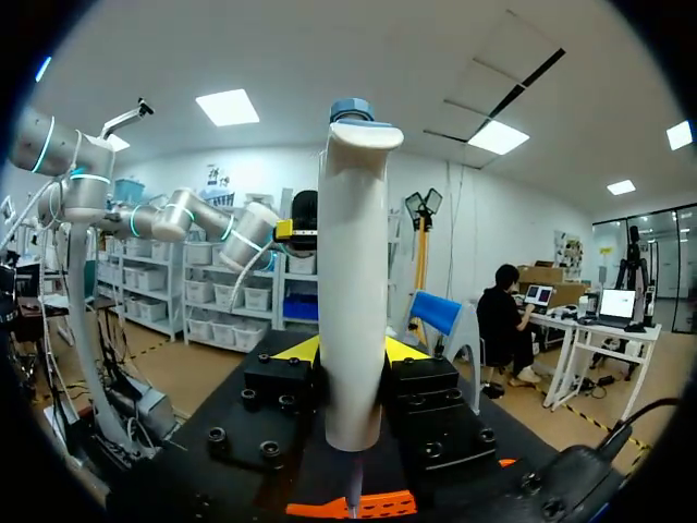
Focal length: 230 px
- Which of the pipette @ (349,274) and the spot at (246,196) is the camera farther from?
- The spot at (246,196) is the more distant one.
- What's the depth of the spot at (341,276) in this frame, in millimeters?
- 80 mm or so.
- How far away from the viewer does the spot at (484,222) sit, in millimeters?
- I'd estimate 2917 mm.
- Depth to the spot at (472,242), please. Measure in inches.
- It's roughly 113.4 in from the lens.
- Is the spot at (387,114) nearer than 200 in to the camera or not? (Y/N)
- Y
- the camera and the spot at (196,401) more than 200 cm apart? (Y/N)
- N
